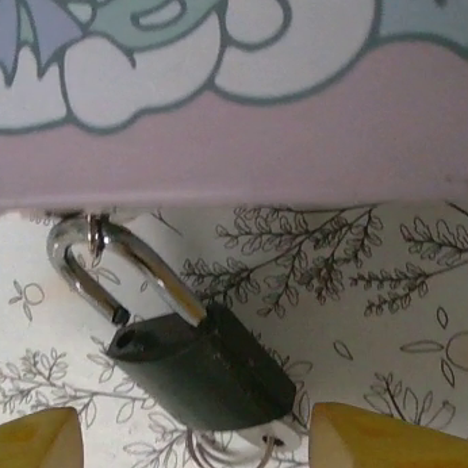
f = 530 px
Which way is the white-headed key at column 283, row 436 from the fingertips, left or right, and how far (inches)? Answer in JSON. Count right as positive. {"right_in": 0.9}
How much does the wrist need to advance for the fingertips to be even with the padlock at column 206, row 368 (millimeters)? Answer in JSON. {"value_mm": 14}
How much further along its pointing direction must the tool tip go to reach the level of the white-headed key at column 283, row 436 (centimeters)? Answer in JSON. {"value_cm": 2.7}
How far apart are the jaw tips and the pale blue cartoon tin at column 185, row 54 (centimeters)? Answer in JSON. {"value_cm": 6.5}
